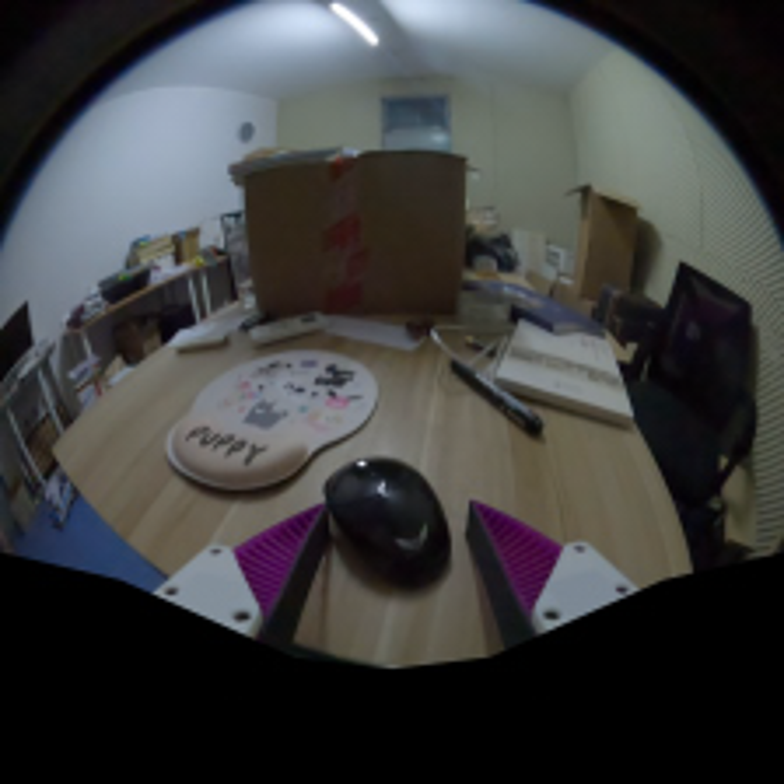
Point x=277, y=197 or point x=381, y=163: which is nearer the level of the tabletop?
point x=277, y=197

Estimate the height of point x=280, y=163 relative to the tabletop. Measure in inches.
13 in

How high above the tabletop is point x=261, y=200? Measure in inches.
10 in

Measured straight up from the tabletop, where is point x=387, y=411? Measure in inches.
0 in

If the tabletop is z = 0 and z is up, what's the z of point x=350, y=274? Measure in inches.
3 in

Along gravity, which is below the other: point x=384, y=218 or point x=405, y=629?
point x=405, y=629

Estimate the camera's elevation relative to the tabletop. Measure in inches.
7 in

